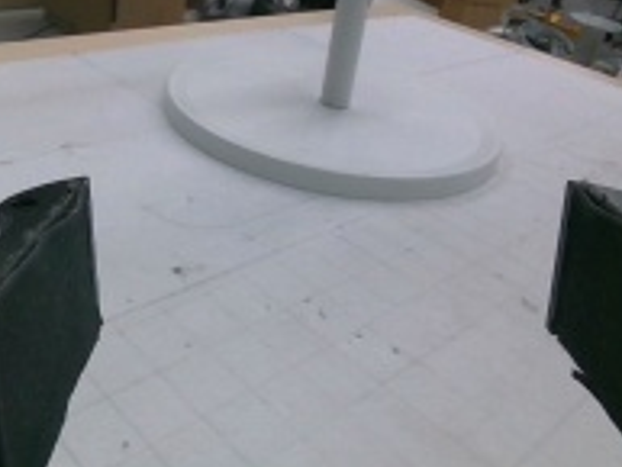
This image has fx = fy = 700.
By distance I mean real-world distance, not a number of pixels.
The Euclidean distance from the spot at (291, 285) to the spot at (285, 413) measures 6.9 centimetres.
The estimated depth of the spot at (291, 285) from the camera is 27.8 centimetres.
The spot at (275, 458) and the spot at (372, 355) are 6.1 centimetres apart.
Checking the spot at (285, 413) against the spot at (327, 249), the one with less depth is the spot at (285, 413).
